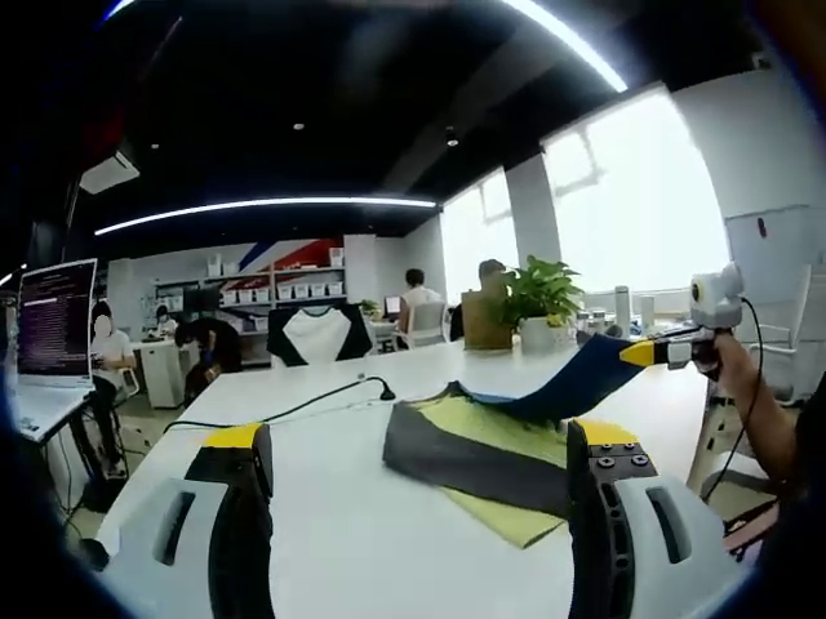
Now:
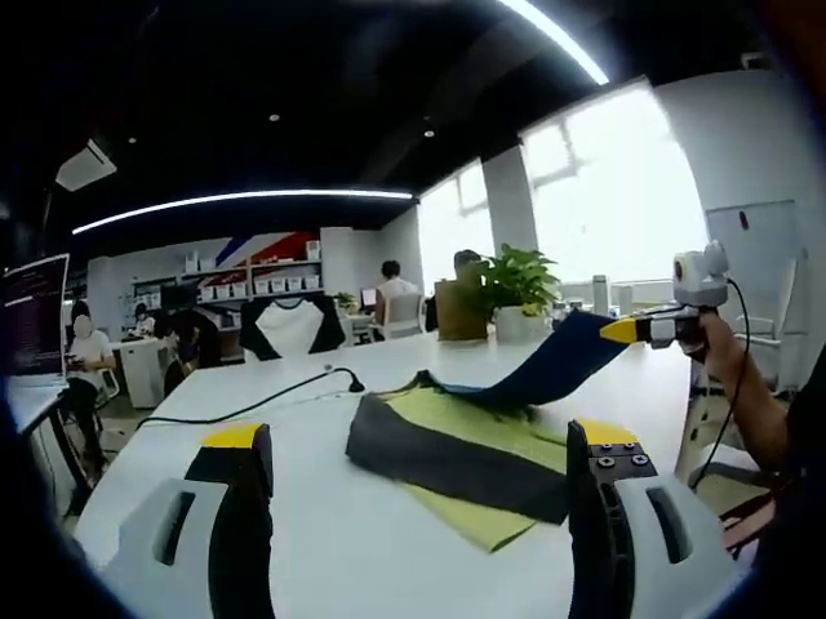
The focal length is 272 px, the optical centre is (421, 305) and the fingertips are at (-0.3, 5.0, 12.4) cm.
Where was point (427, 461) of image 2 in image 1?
[461, 466]
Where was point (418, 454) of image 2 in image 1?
[452, 460]
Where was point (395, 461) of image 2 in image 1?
[430, 466]
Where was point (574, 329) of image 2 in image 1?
[596, 351]
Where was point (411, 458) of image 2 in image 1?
[445, 463]
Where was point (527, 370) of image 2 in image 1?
[554, 386]
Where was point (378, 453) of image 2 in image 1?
[413, 458]
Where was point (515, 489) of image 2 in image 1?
[545, 492]
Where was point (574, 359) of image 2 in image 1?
[597, 377]
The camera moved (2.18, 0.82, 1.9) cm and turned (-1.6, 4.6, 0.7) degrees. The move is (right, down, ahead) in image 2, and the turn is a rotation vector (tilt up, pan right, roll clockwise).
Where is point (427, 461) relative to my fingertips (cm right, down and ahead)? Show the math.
In image 1: (461, 466)
Lens distortion: too large to triangulate
Depth by eye: about 28.6 cm
Right of the camera: about 0.7 cm
Down from the camera: about 18.5 cm
Offset = (right, down, depth) - fingertips = (0.7, 18.5, 28.6) - (-0.3, 5.0, 12.4) = (1.0, 13.5, 16.2) cm
Between the fingers? no
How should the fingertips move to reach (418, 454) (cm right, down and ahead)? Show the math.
In image 1: (452, 460)
Lens distortion: too large to triangulate
Depth by eye: about 30.1 cm
Right of the camera: about -0.4 cm
Down from the camera: about 18.5 cm
Offset = (right, down, depth) - fingertips = (-0.4, 18.5, 30.1) - (-0.3, 5.0, 12.4) = (-0.1, 13.5, 17.7) cm
Between the fingers? no
